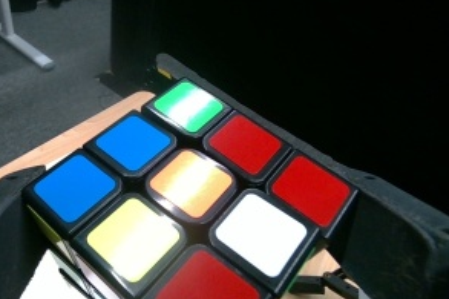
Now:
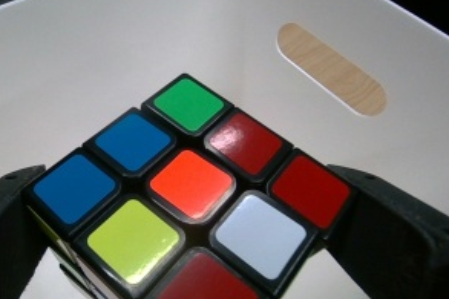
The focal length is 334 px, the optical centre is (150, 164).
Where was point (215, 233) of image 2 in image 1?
moved
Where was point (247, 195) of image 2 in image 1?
moved
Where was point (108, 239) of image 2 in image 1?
moved
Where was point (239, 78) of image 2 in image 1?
hidden
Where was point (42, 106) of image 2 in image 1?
out of view
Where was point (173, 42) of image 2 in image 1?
hidden
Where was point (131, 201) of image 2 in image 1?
moved
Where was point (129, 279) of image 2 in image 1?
moved
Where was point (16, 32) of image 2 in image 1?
out of view
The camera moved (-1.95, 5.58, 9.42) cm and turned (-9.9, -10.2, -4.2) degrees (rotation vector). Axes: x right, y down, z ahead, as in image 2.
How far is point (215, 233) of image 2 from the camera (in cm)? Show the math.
Same point in image 1: it moved, so can't triangulate
Depth ≈ 7.1 cm
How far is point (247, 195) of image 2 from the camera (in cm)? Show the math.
Same point in image 1: it moved, so can't triangulate
Depth ≈ 7.6 cm
